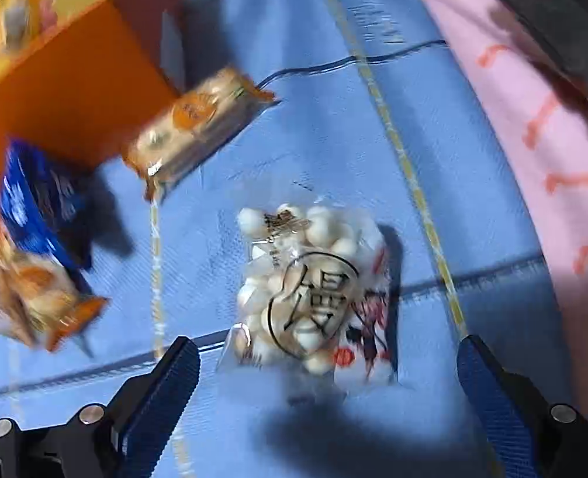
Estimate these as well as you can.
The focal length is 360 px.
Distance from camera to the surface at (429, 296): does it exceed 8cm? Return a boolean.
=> True
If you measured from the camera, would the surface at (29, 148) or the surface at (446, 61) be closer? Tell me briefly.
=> The surface at (29, 148) is closer.
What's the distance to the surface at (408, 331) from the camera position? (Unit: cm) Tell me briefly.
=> Maybe 16.0cm.
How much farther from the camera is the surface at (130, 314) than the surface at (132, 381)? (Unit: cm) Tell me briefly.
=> By about 11.0cm.
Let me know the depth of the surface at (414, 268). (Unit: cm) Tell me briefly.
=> 17.0cm, roughly.
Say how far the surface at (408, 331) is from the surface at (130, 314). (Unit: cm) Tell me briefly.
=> approx 15.4cm
